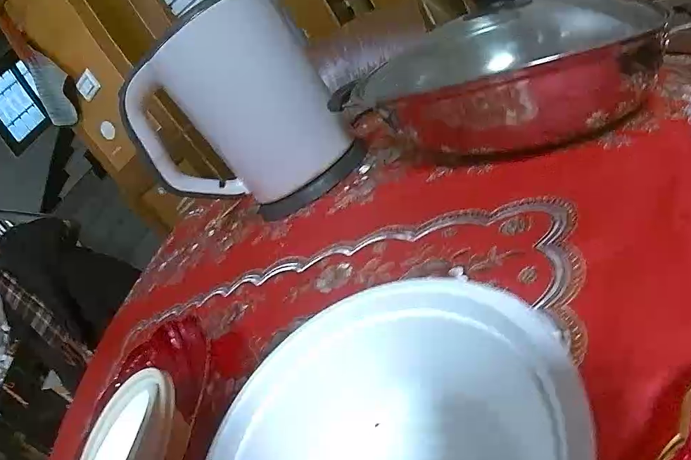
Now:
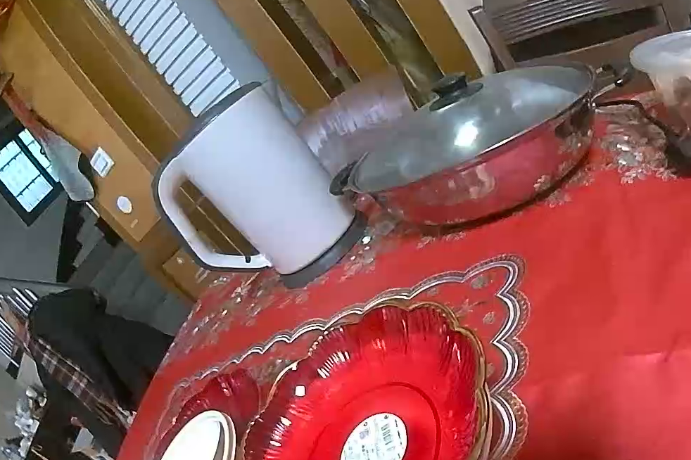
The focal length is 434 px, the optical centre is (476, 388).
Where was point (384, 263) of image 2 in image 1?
[385, 195]
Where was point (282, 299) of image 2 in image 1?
[257, 233]
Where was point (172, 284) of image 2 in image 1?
[154, 218]
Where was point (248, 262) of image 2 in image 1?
[222, 187]
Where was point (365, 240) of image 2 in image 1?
[363, 169]
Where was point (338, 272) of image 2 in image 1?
[327, 203]
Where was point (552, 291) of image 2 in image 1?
[614, 252]
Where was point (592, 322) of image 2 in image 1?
[671, 301]
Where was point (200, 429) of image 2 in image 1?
[140, 391]
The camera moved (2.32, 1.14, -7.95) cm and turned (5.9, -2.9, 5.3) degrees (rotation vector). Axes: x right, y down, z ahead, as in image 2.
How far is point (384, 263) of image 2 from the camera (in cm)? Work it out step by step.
In image 1: (385, 195)
Lens distortion: too large to triangulate
Estimated depth ~ 42.0 cm
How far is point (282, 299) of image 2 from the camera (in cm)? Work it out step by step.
In image 1: (257, 233)
Lens distortion: too large to triangulate
Estimated depth ~ 50.3 cm
